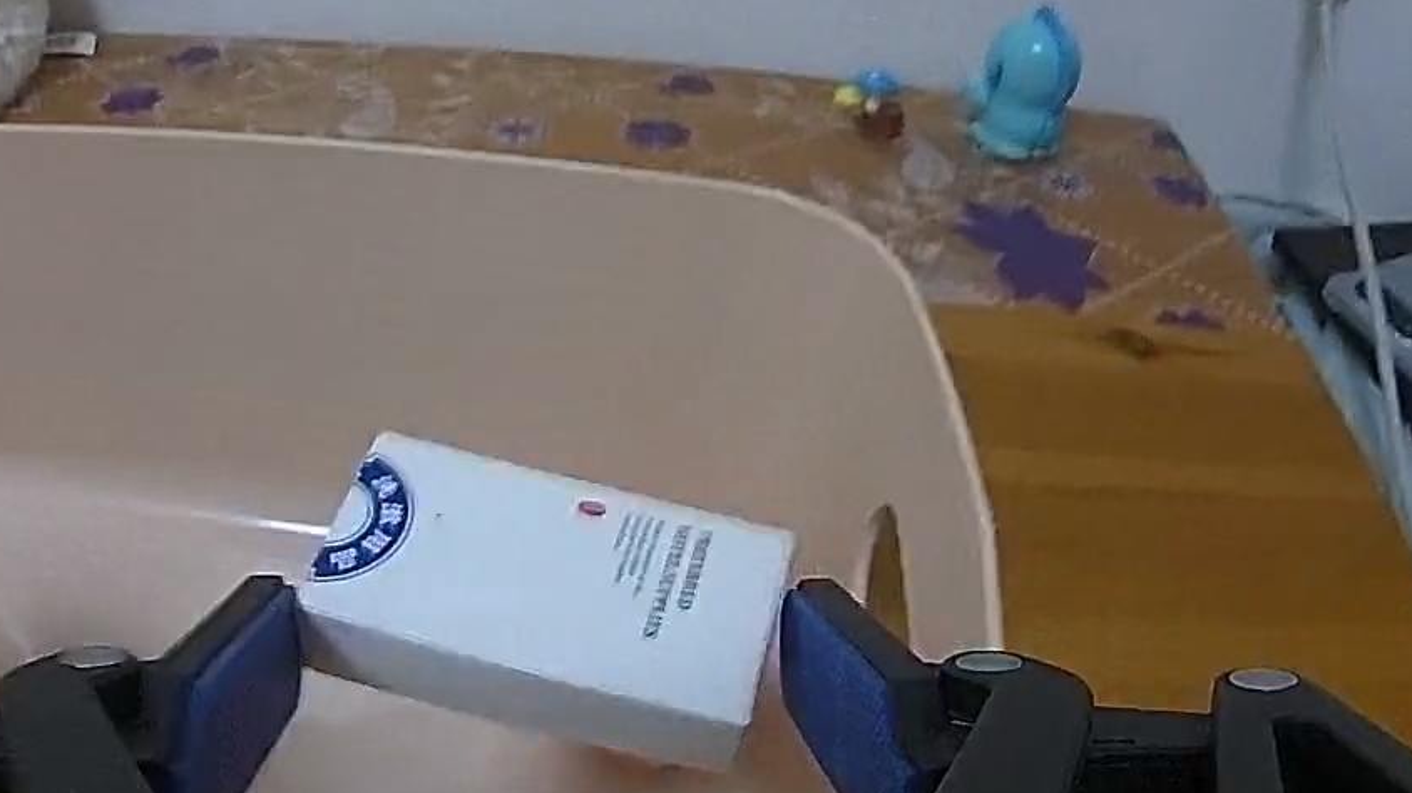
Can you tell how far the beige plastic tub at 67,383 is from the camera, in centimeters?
32.7cm

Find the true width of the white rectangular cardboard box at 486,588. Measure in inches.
1.2in

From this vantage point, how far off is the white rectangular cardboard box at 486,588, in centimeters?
14.1cm

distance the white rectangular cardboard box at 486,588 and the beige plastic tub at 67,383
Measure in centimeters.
22.5cm

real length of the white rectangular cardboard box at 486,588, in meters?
0.053m

